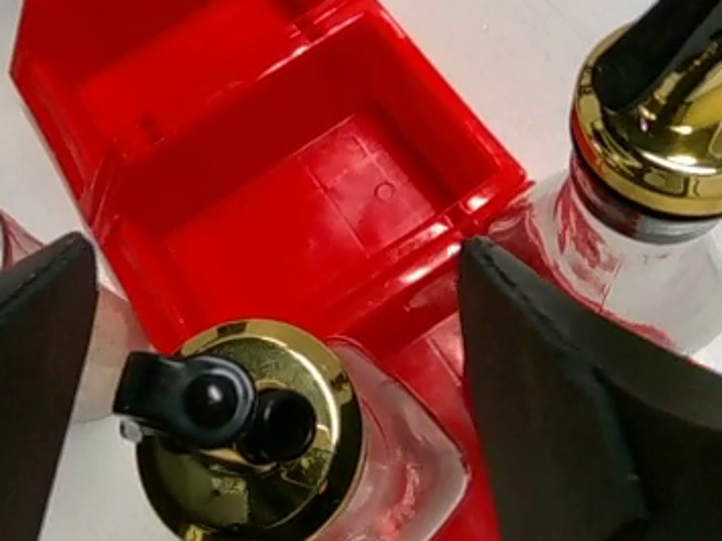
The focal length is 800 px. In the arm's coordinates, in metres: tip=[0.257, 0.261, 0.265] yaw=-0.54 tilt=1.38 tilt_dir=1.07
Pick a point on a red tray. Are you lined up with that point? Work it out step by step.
Red tray: at (271, 161)
Where the gripper would land, going straight down: (388, 450)
Offset right in the image ≈ -0.056 m
Offset up in the image ≈ 0.146 m
Image right, in the arm's axes = (cos(yaw), sin(yaw)) = (cos(-0.54), sin(-0.54)) = (0.858, -0.514)
Image up, in the arm's axes = (-sin(yaw), cos(yaw)) = (0.514, 0.858)
Move = offset right × image right + offset up × image up = -0.056 × (0.858, -0.514) + 0.146 × (0.514, 0.858) = (0.027, 0.154) m
New position = tip + move = (0.257, 0.261) + (0.027, 0.154) = (0.284, 0.415) m
Length of the move = √(0.027² + 0.154²) = 0.156 m
Lined up (within 0.02 m)? 0.156 ≥ 0.02, so no
